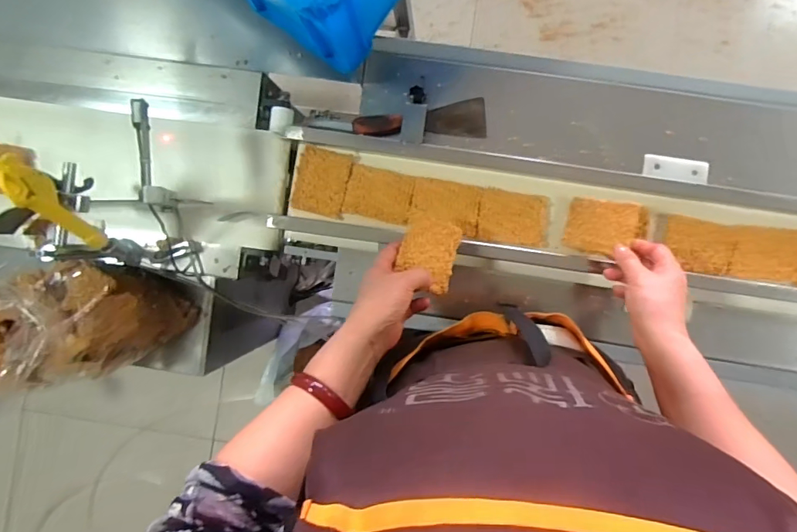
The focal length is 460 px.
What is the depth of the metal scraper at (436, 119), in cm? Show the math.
Endpoints: (352, 119), (486, 119)
True size ≈ 18.2 cm
Apparent size = 486 - 352 = 134 px
Distance from the camera = focal length × true size / apparent size = 460 × 18.2 / 134 = 62.5 cm
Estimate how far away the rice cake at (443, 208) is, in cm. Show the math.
Endpoints: (411, 199), (478, 213)
True size ≈ 9.2 cm
Apparent size = √((478 - 411)² + (213 - 199)²) = 68 px
Distance from the camera = focal length × true size / apparent size = 460 × 9.2 / 68 = 62.2 cm
